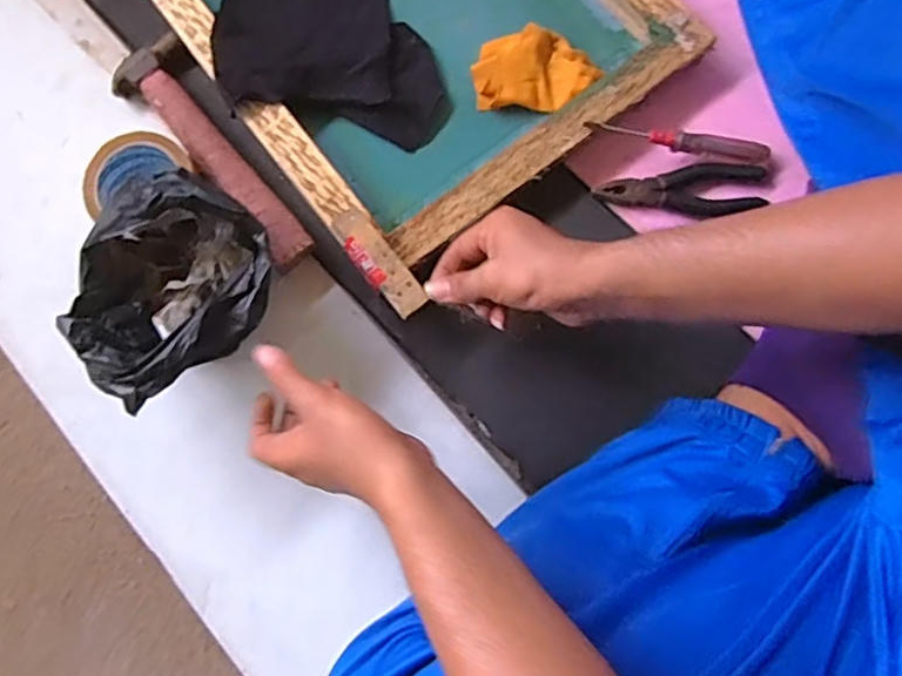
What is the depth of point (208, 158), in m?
0.628
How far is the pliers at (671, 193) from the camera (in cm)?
61.1
